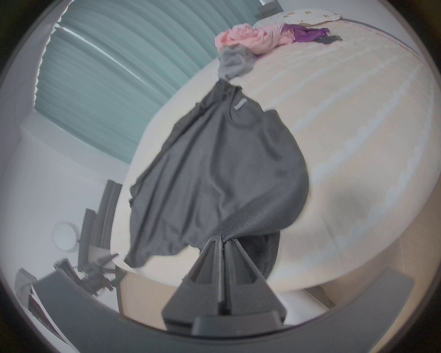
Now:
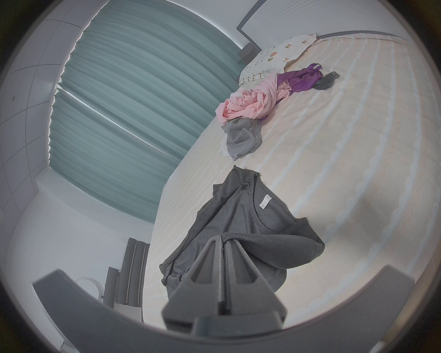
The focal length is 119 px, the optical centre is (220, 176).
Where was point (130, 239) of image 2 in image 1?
[109, 181]
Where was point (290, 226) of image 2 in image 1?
[260, 122]
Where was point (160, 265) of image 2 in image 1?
[131, 187]
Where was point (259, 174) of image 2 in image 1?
[241, 87]
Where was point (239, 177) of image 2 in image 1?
[221, 88]
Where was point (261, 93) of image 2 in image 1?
[263, 30]
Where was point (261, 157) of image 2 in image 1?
[247, 78]
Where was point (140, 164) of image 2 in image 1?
[127, 101]
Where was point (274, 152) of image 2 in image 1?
[261, 74]
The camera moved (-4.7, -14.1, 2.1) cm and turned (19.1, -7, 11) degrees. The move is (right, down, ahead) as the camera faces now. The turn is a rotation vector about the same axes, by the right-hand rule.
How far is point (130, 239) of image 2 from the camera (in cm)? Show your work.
Same point in image 1: (109, 181)
Lens distortion: too large to triangulate
Depth ≈ 171.3 cm
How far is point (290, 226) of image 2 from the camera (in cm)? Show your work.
Same point in image 1: (260, 122)
Lens distortion: too large to triangulate
Depth ≈ 18.8 cm
